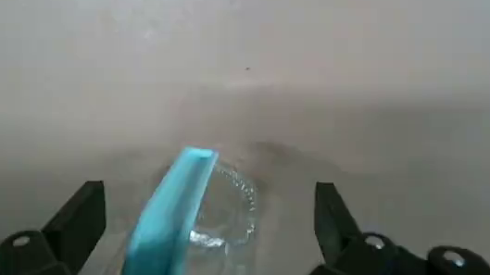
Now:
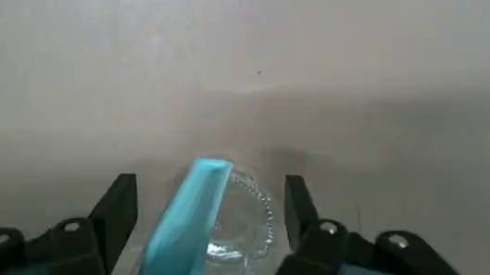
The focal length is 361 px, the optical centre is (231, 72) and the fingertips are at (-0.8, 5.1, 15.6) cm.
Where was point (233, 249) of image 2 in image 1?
[215, 237]
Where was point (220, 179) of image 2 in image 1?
[206, 168]
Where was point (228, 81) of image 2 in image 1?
[218, 76]
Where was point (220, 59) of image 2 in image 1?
[212, 55]
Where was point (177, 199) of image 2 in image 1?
[162, 187]
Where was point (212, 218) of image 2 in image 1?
[196, 207]
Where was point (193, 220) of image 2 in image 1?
[176, 211]
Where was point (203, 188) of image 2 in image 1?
[189, 177]
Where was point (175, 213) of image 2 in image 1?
[159, 202]
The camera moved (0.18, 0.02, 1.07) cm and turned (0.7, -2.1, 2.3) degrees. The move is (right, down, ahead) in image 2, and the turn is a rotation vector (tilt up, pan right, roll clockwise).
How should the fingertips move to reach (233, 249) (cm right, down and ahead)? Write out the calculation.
Same point in image 1: (215, 237)
Lens distortion: small
Corrected for the turn = (215, 237) rotated by (-0.7, 2.1, -2.3) degrees = (235, 243)
Shift in y = 243 - 249 = -6 px, too small to triangulate
Depth: about 26.3 cm
Right of the camera = (x - centre x) * depth / focal length = (233 - 231) * 26.3 / 361 = 0.1 cm
Down from the camera = (y - centre y) * depth / focal length = (249 - 72) * 26.3 / 361 = 12.9 cm
From the fingertips = (right, down, depth) - fingertips = (0.1, 12.9, 26.3) - (-0.8, 5.1, 15.6) = (0.9, 7.8, 10.7) cm
Would the fingertips close on that exact spot? no
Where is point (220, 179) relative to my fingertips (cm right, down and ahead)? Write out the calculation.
Same point in image 1: (206, 168)
Lens distortion: small
Corrected for the turn = (206, 168) rotated by (-0.7, 2.1, -2.3) degrees = (223, 173)
Shift in y = 173 - 179 = -6 px, too small to triangulate
Depth: about 19.4 cm
Right of the camera = (x - centre x) * depth / focal length = (220 - 231) * 19.4 / 361 = -0.6 cm
Down from the camera = (y - centre y) * depth / focal length = (179 - 72) * 19.4 / 361 = 5.8 cm
From the fingertips = (right, down, depth) - fingertips = (-0.6, 5.8, 19.4) - (-0.8, 5.1, 15.6) = (0.2, 0.7, 3.8) cm
Would the fingertips close on that exact spot? no
